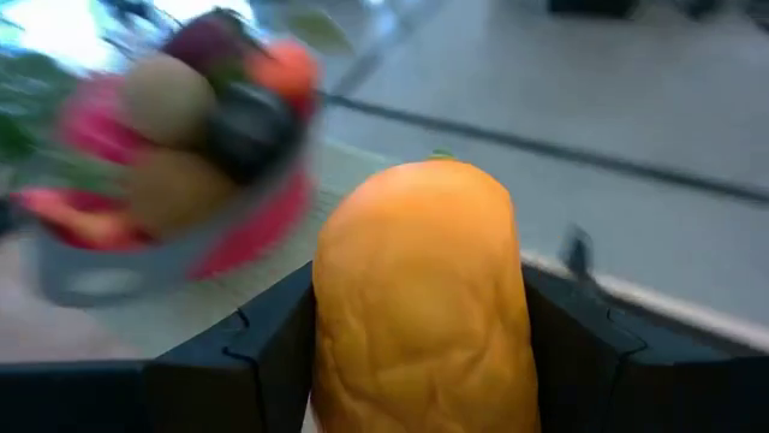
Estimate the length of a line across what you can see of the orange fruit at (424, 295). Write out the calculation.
True span ≈ 4.5 cm
Endpoints: (315, 295), (525, 295)
Span in pixels = 525 - 315 = 210 px
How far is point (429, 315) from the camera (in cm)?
7.3
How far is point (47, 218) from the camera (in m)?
0.23
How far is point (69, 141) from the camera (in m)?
0.23
